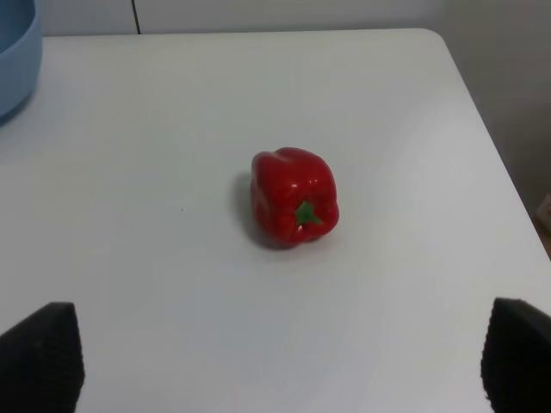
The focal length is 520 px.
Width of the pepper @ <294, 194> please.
Roughly 7.3 centimetres.
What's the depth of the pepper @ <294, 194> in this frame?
41.3 centimetres, roughly.
